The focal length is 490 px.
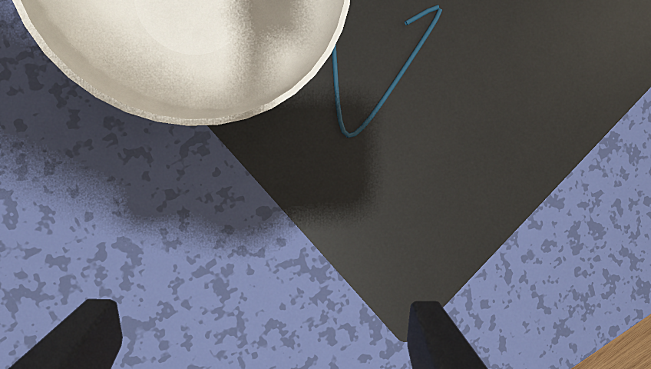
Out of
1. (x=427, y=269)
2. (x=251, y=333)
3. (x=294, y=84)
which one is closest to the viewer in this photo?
(x=294, y=84)

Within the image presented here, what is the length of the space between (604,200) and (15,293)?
39.2 cm

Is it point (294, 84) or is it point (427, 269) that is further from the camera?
point (427, 269)

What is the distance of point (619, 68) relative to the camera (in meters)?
0.371

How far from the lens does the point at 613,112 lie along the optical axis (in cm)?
37.0

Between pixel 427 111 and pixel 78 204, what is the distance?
8.70 inches

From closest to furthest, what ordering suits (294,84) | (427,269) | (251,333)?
(294,84)
(251,333)
(427,269)

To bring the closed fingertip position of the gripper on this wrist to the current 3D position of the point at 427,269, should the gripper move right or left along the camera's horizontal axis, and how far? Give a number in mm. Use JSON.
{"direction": "right", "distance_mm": 82}

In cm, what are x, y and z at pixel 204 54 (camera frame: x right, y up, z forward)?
(-7.0, 7.5, 28.7)

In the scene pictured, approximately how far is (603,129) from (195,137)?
29.3 cm

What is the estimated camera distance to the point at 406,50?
0.325m

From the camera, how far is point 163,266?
286 mm

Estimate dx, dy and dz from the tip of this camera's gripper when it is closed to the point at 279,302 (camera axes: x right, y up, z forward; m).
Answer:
(-0.015, -0.042, 0.195)

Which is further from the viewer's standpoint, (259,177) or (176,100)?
(259,177)

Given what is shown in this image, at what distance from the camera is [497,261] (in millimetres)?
345

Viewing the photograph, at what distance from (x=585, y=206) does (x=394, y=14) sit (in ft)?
0.651

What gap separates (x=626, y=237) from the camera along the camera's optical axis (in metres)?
0.374

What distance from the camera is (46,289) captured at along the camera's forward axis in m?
0.270

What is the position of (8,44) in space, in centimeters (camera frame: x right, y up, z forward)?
(-17.0, 7.5, 26.4)

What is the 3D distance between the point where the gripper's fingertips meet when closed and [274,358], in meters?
0.209

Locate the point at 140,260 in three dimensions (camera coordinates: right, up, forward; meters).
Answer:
(-0.106, -0.044, 0.283)

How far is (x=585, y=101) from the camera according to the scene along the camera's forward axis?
1.190ft

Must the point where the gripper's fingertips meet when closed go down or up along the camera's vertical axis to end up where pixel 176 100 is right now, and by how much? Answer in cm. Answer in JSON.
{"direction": "up", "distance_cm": 7.5}

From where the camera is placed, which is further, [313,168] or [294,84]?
[313,168]

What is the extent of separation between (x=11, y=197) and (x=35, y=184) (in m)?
0.013

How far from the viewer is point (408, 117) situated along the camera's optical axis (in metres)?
0.326

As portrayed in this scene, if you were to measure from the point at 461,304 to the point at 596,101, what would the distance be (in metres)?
0.182
